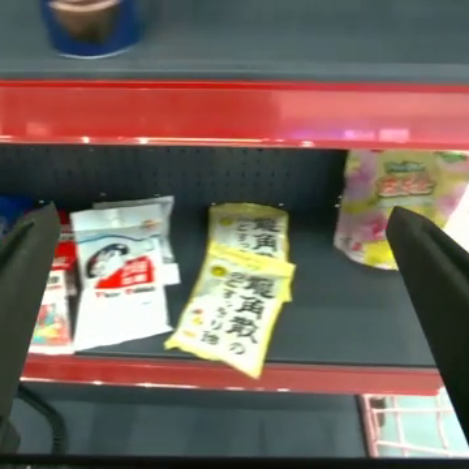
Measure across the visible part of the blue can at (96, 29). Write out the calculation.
True span: about 6.1 cm
Opposite edges: (48, 29), (141, 29)
Apparent span = 141 - 48 = 93 px
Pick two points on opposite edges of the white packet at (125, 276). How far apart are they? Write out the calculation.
True span: about 11.2 cm
Opposite edges: (81, 280), (158, 274)
Apparent span = sqrt((158 - 81)^2 + (280 - 274)^2) = 77 px
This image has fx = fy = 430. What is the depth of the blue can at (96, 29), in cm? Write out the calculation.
Distance = focal length * true span / apparent span = 430 * 6.1 / 93 = 28.2 cm
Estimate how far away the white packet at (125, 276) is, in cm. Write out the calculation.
Distance = focal length * true span / apparent span = 430 * 11.2 / 77 = 62.5 cm
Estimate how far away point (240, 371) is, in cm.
58.2
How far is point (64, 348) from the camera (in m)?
0.599
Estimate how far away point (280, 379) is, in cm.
59.1
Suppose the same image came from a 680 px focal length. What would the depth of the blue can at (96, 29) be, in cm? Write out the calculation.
Distance = focal length * true span / apparent span = 680 * 6.1 / 93 = 44.6 cm
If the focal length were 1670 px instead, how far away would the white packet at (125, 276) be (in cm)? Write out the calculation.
Distance = focal length * true span / apparent span = 1670 * 11.2 / 77 = 242.9 cm
